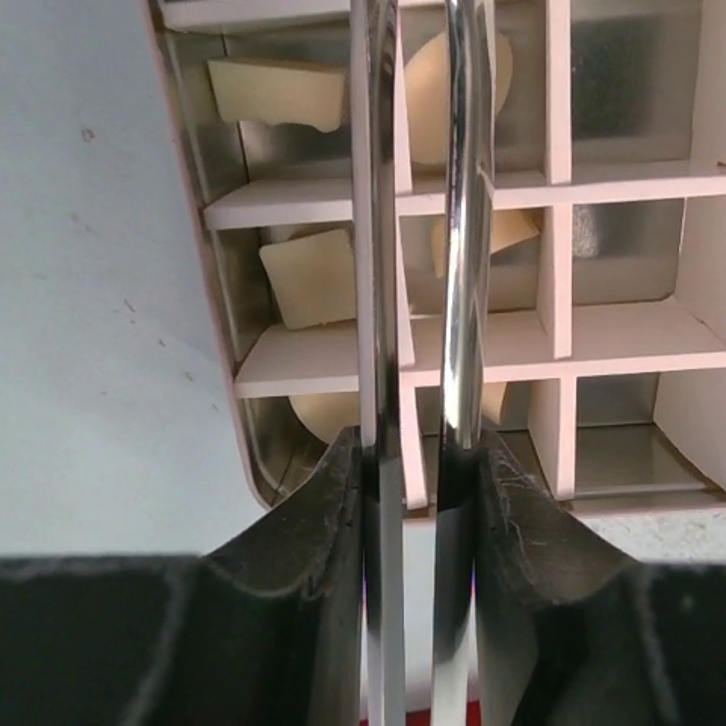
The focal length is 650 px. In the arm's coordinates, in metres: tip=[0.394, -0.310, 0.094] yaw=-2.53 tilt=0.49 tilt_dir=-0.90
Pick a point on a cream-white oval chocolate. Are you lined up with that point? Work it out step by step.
Cream-white oval chocolate: at (428, 64)
Going straight down, the gripper lands at: (429, 388)
Offset right in the picture ~ 0.000 m
Offset up in the picture ~ 0.082 m
Picture right, in the arm's axes = (cos(yaw), sin(yaw)) = (cos(-2.53), sin(-2.53)) = (-0.819, -0.574)
Picture up, in the arm's axes = (-sin(yaw), cos(yaw)) = (0.574, -0.819)
Move = offset right * picture right + offset up * picture up = 0.000 * (-0.819, -0.574) + 0.082 * (0.574, -0.819) = (0.047, -0.067) m
Goal = tip + move = (0.394, -0.310) + (0.047, -0.067) = (0.441, -0.377) m
Length of the move = sqrt(0.047**2 + (-0.067)**2) = 0.082 m
Lined up (within 0.02 m)? 0.082 >= 0.02, so no
